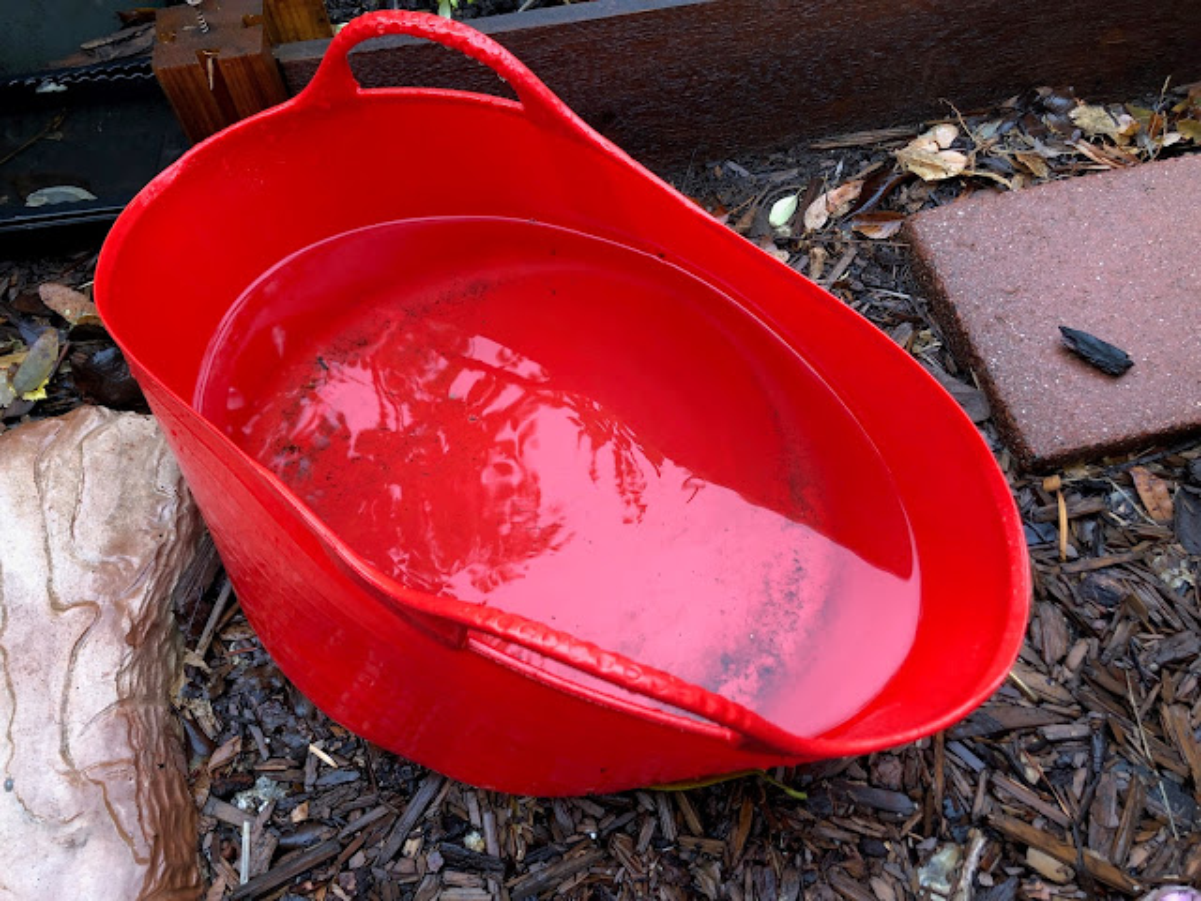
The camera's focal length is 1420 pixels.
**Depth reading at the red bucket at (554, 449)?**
26.6 inches.

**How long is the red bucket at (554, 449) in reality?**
17.6 inches.

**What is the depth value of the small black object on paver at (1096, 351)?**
25.9 inches.

